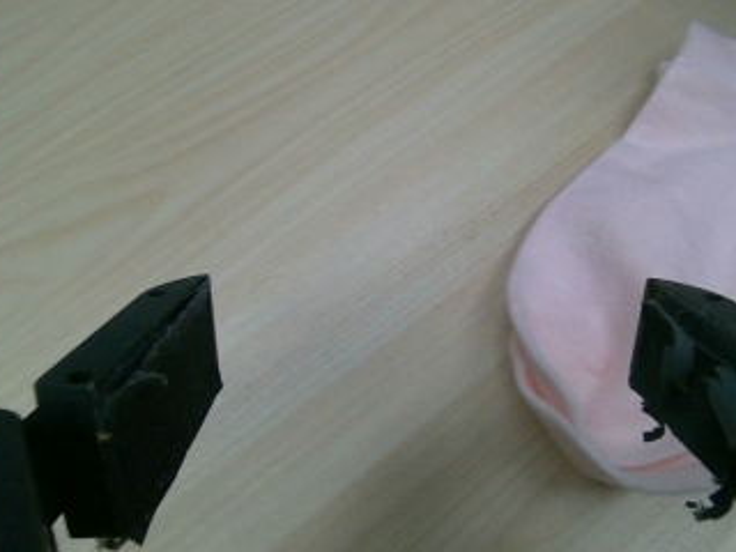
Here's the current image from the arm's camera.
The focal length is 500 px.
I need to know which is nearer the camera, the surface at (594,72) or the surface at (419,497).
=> the surface at (419,497)
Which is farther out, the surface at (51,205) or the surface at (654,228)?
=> My answer is the surface at (51,205).
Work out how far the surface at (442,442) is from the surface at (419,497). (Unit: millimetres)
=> approx 17 millimetres
